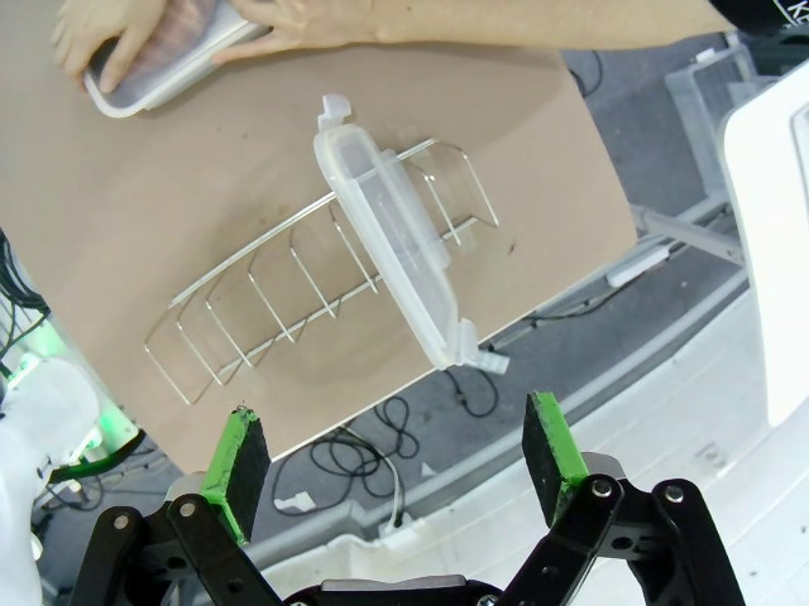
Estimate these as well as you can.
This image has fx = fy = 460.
Question: What gripper opening do I need for the rack at (453, 192), in cm? Leave out the unit.
Answer: 9.6

Question: how far is the container at (200, 28) from the rack at (453, 192) in real life
Use cm. Leave out the unit.
Answer: 28.9

Question: Give me the range from the camera to the rack at (453, 192). Use cm. Leave out the unit.
Answer: 41.4

